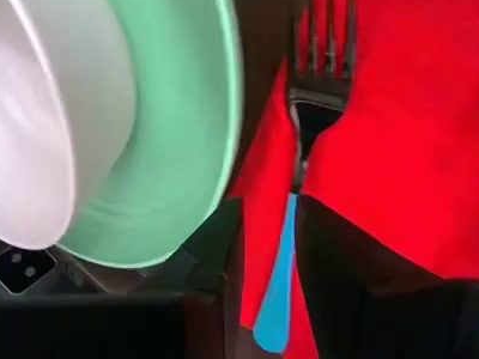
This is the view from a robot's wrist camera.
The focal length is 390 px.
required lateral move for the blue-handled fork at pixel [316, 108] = Right.
